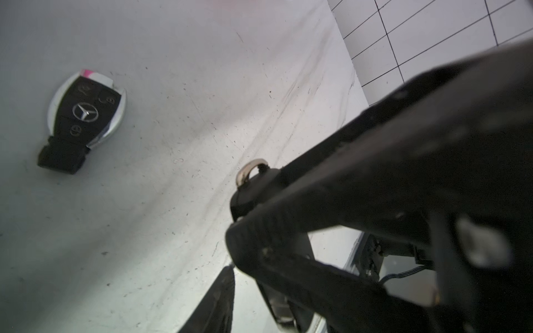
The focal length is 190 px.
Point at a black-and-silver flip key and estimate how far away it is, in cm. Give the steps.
Position in the image: (87, 104)
Edges: (71, 173), (95, 72)
Size in the image = √((95 - 71)² + (173 - 72)²) = 104 px
True size ≈ 7.3 cm
Distance = focal length × true size / size in the image = 190 × 7.3 / 104 = 13.3 cm
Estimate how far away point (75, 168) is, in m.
0.12
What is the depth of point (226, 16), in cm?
25.0
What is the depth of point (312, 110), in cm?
34.5
